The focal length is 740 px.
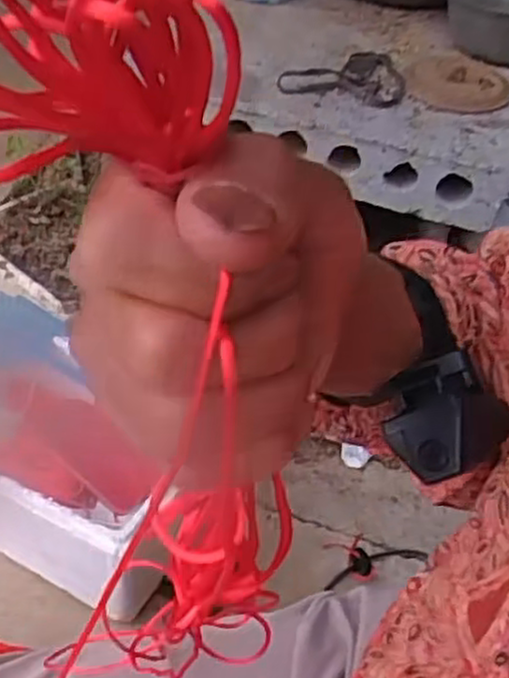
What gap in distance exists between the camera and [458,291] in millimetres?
337

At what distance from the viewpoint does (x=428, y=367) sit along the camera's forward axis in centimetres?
29.8

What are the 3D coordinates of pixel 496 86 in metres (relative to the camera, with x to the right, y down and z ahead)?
(0.292, -0.306, 0.903)

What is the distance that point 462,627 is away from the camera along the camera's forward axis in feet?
1.10

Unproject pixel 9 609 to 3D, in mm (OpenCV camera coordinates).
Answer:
(-273, 301, 807)

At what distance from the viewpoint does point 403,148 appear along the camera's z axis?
31.65 inches

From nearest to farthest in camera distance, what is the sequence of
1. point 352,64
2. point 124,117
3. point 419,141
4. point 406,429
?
1. point 124,117
2. point 406,429
3. point 419,141
4. point 352,64

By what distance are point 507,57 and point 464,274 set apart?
27.34 inches

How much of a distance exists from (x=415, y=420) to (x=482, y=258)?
4.89 inches

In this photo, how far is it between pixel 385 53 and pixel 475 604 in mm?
786

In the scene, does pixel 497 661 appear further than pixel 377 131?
No

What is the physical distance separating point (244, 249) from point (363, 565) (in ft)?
2.67

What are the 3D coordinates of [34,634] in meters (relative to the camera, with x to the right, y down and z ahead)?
(-0.240, 0.322, 0.789)

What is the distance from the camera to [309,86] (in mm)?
866

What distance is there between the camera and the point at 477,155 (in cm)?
79.3

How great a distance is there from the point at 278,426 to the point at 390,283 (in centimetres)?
13.8

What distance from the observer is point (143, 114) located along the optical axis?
0.475ft

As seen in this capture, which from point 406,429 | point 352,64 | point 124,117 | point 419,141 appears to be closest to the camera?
point 124,117

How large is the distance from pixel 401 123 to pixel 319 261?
69.5 cm

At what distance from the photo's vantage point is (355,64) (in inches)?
35.45

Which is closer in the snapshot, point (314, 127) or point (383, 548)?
point (314, 127)

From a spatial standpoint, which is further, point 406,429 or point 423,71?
point 423,71

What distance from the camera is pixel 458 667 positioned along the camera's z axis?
0.34 metres
